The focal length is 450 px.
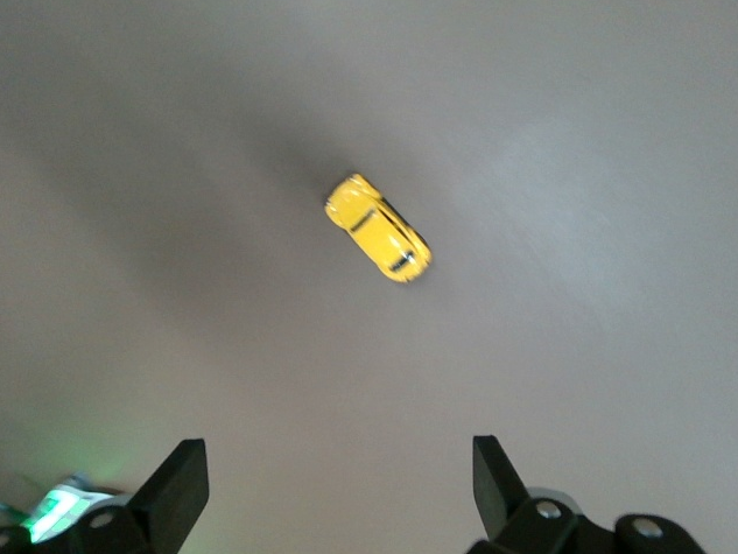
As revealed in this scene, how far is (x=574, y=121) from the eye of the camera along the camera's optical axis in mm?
366

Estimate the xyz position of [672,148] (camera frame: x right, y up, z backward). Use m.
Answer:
(0.244, 0.103, -0.358)

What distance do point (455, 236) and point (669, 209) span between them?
0.18m

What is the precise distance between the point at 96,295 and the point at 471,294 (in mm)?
392

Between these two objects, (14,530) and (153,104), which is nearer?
(14,530)

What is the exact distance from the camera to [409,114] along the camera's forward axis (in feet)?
1.27

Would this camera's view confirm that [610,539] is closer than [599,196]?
Yes

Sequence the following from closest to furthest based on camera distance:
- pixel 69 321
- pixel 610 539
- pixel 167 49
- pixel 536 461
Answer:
pixel 610 539
pixel 167 49
pixel 536 461
pixel 69 321

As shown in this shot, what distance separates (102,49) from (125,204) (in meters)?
0.14

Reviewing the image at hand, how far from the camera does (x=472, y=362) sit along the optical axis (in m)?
0.43

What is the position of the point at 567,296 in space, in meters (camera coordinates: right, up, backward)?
(0.176, -0.018, -0.399)

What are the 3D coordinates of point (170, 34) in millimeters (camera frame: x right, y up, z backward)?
(-180, 220, -407)

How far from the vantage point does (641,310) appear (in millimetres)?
391

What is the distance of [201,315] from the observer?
0.47 m

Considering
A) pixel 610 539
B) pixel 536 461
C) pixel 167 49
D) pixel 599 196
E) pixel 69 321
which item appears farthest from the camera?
pixel 69 321

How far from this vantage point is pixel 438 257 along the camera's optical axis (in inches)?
16.23

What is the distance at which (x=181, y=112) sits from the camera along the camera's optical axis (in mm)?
422

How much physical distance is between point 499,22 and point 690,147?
0.599ft

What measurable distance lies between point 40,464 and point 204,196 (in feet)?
1.33

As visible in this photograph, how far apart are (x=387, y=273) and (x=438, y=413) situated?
0.16m

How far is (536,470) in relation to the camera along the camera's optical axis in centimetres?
44.2

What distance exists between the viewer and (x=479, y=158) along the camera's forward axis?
1.268ft

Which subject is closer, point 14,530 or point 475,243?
point 14,530
